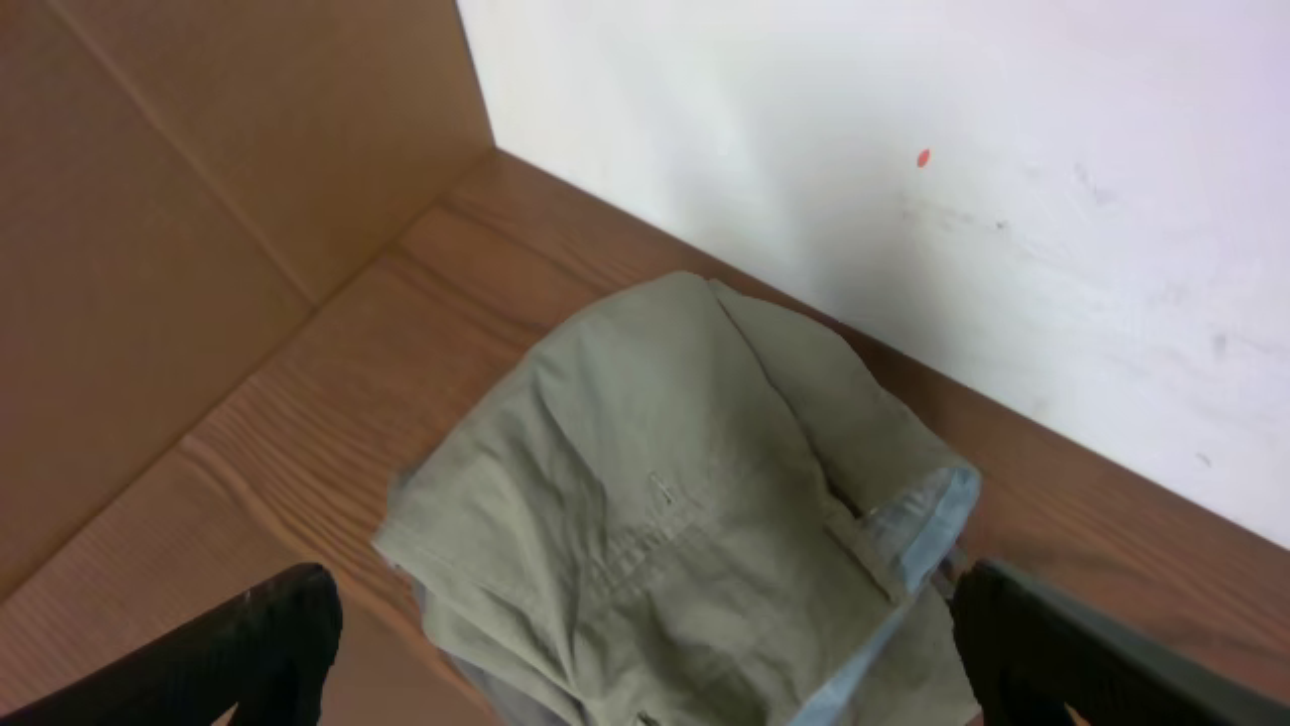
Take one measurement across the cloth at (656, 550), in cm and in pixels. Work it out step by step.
Real size ≈ 26.1 cm
Edge pixels: (518, 689), (853, 354)
Apparent size = √((853 - 518)² + (689 - 354)²) = 474 px
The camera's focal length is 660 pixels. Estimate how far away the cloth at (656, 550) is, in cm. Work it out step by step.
Depth = focal length × real size / apparent size = 660 × 26.1 / 474 = 36.3 cm
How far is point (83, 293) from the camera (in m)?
0.356
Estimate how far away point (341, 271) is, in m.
0.512
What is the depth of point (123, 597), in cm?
40.8
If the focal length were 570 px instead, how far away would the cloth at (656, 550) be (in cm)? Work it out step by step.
Depth = focal length × real size / apparent size = 570 × 26.1 / 474 = 31.4 cm
